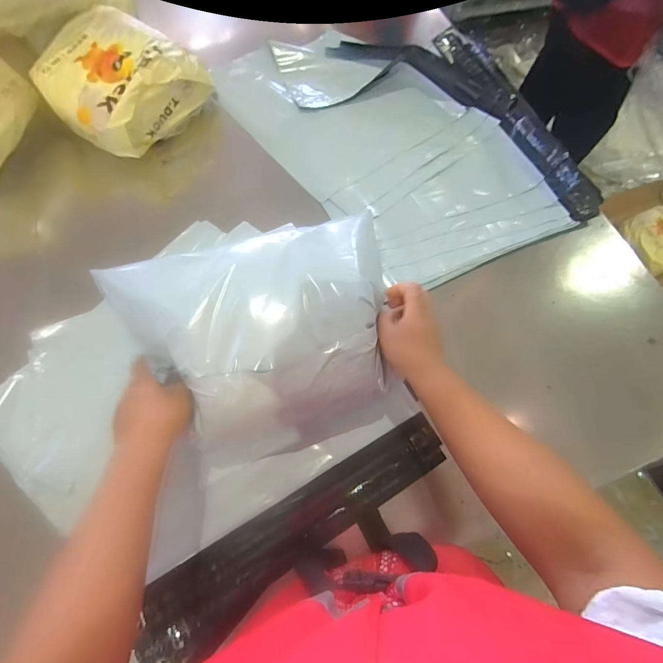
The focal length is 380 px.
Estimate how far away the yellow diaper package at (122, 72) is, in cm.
71.0
